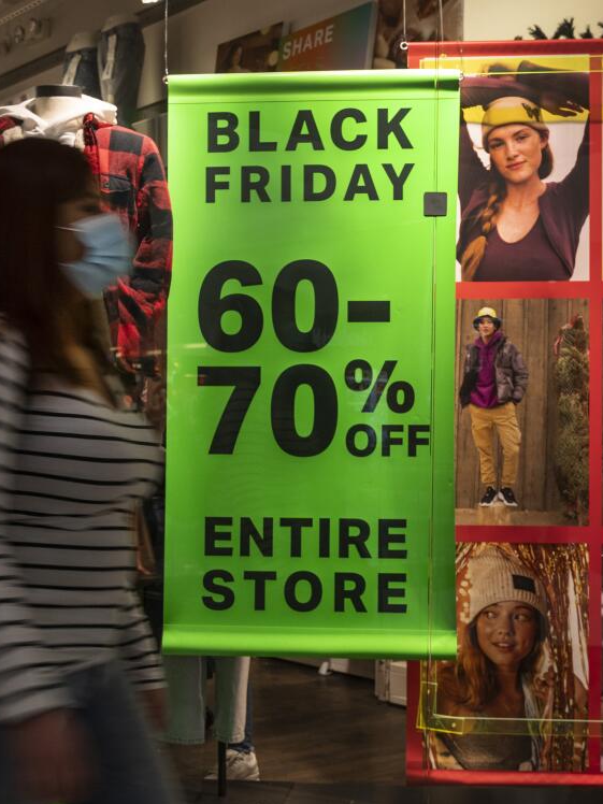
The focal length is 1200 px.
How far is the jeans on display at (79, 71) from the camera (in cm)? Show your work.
Edge pixels: (89, 46), (90, 95)
Physical size ≈ 12.2 cm
Size in the image = sqrt((90 - 89)^2 + (95 - 46)^2) = 49 px
Distance from the camera = focal length * physical size / size in the image = 1200 * 12.2 / 49 = 298.8 cm
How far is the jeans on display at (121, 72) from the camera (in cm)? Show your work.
Edge pixels: (136, 19), (123, 123)
Physical size ≈ 25.7 cm
Size in the image = sqrt((136 - 123)^2 + (123 - 19)^2) = 105 px
Distance from the camera = focal length * physical size / size in the image = 1200 * 25.7 / 105 = 293.7 cm
